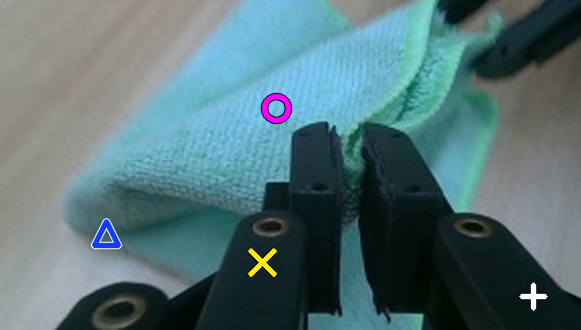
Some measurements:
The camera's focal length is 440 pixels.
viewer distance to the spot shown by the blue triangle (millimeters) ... 153
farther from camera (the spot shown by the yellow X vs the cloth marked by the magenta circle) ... cloth marked by the magenta circle
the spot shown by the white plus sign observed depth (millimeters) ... 58
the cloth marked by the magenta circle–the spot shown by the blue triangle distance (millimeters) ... 73
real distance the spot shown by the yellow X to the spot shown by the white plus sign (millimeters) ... 40
